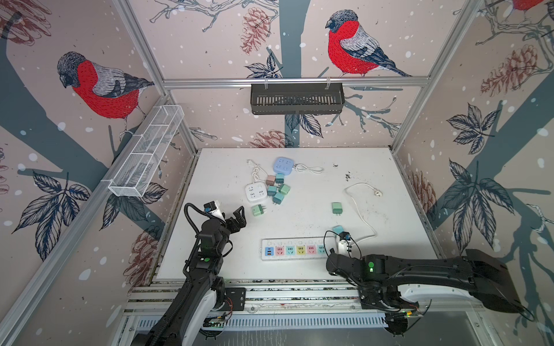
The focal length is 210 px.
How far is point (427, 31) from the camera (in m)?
0.812
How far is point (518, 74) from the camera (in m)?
0.570
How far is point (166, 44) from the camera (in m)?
0.837
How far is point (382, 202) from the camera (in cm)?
100.4
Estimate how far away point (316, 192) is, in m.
1.047
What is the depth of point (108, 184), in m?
0.634
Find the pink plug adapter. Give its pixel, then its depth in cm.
(271, 178), 107.9 cm
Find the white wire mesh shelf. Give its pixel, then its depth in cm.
(133, 177), 71.9 cm
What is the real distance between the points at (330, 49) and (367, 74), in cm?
21.2
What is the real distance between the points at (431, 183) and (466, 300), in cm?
57.0
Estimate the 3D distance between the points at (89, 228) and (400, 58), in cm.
124.9
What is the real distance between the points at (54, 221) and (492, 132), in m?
1.251
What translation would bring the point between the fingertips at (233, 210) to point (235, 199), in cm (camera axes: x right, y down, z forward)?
-2.8, -1.7, 16.8
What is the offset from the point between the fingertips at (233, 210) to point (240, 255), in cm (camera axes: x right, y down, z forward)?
3.0, 18.1, -0.3
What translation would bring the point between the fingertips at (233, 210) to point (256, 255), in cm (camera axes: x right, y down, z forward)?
9.4, 17.9, -0.7
